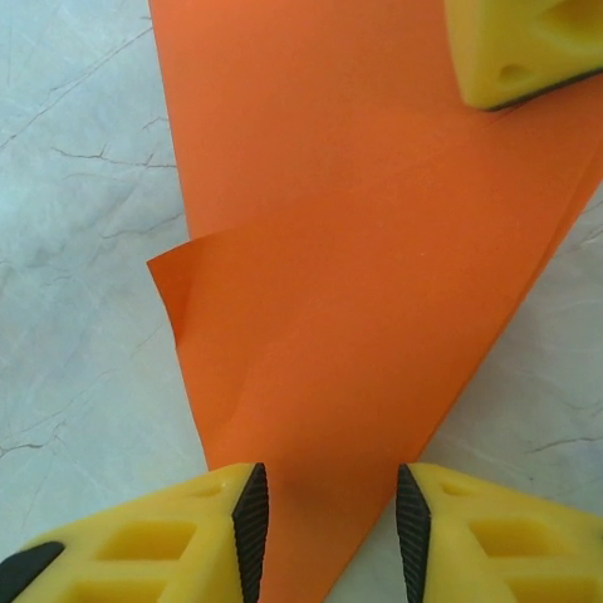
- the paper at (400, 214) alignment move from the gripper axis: right by 0.014 m / up by 0.045 m
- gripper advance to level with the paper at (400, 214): 0.029 m
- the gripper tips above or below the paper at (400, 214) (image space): below
